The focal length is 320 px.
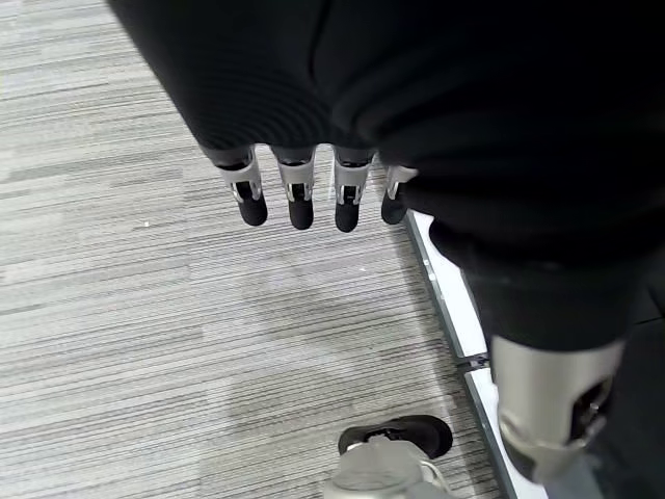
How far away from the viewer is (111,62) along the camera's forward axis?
2.917 feet

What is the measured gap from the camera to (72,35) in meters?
0.926

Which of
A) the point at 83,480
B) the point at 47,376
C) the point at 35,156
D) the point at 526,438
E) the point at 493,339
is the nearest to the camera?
the point at 493,339

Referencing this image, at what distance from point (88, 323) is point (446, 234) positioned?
2.421 ft

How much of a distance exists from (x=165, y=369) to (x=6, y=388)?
268 mm

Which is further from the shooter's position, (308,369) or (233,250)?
(233,250)

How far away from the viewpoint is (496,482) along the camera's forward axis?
54.0 cm

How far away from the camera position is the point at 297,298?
0.648 metres

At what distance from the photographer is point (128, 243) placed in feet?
2.215

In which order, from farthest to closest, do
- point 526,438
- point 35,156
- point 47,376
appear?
point 35,156, point 47,376, point 526,438

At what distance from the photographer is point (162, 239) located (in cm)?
68.4

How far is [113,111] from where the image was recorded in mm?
818

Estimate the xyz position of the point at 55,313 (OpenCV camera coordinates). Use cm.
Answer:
(-53.5, 8.3, 61.0)

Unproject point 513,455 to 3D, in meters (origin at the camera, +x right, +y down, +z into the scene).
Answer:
(0.074, 0.080, 0.139)

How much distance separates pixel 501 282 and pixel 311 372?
562mm

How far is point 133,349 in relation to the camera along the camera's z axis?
23.31 inches

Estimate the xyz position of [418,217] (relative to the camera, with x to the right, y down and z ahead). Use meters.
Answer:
(0.137, -0.090, 0.569)

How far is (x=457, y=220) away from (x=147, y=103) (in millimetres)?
1023

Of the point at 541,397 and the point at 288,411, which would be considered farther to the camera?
the point at 288,411

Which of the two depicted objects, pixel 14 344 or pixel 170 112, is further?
pixel 170 112

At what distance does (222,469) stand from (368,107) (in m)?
0.619

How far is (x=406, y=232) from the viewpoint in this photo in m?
0.722

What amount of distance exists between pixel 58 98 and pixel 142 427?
0.854 meters
